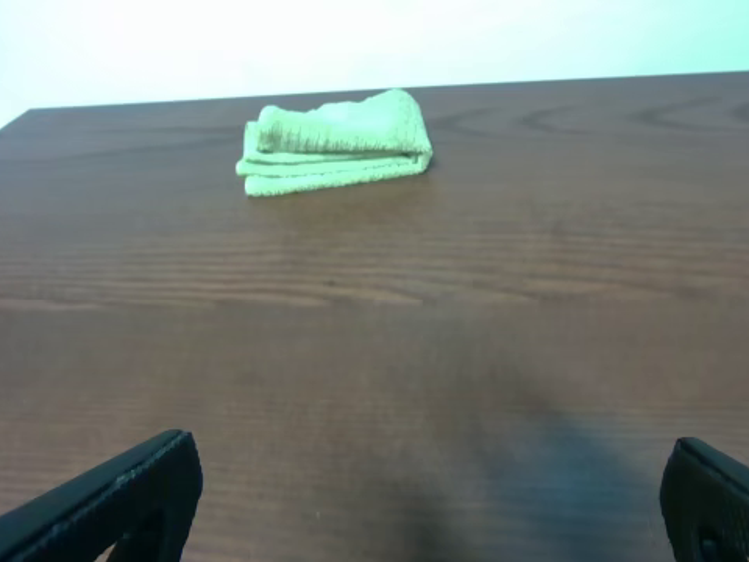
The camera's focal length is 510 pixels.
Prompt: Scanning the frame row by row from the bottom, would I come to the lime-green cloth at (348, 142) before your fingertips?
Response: No.

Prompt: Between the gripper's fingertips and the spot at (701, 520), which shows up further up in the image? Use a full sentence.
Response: In the image, the gripper's fingertips appear further up.

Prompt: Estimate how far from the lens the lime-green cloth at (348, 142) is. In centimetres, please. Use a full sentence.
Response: Looking through the camera, the lime-green cloth is about 41.9 centimetres away.

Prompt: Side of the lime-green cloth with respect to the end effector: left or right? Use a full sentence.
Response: Horizontally, the lime-green cloth is offset from the gripper to the left.

